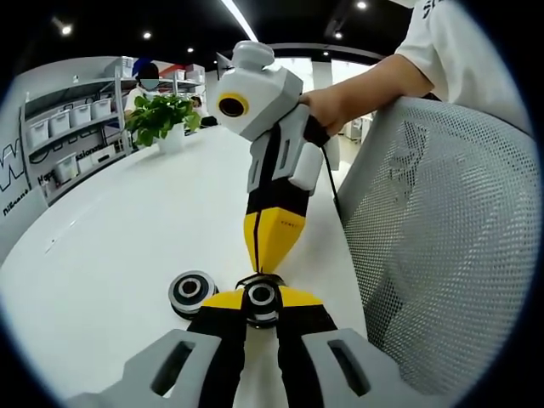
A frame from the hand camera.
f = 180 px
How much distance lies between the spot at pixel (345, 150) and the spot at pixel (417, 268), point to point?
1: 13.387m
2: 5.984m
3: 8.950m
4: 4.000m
4
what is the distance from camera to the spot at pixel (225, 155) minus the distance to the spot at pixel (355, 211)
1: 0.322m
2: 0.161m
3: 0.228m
1
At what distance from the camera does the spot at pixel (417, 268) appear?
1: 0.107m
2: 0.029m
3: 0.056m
1
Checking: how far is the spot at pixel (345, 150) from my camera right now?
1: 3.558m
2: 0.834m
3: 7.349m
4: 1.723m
1
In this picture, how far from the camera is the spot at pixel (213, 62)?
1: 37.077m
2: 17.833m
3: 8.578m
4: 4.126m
4
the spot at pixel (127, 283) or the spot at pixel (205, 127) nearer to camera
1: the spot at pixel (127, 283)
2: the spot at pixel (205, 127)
1
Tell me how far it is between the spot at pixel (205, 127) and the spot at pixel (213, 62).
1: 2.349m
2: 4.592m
2
